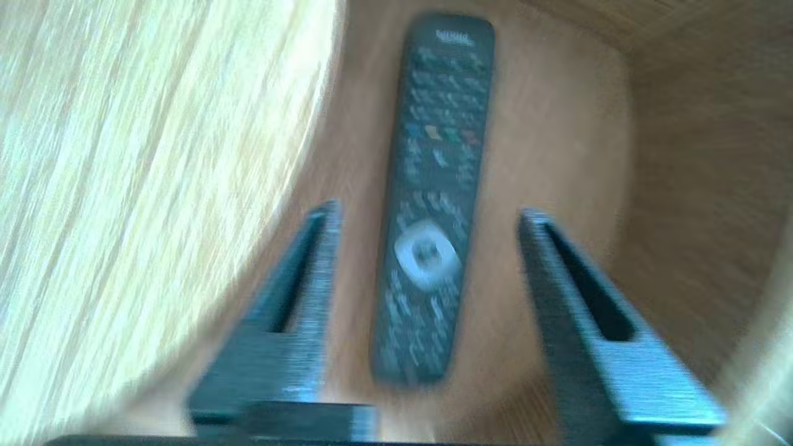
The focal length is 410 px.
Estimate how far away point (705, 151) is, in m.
0.182
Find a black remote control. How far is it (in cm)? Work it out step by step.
Pixel: (437, 123)
Edges: (387, 195), (475, 206)
Apparent size = √((475 - 387)² + (206 - 195)²) = 89 px
True size ≈ 4.6 cm
Distance from the camera = focal length · true size / apparent size = 410 · 4.6 / 89 = 21.2 cm
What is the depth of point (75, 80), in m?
0.122
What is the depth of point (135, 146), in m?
0.124
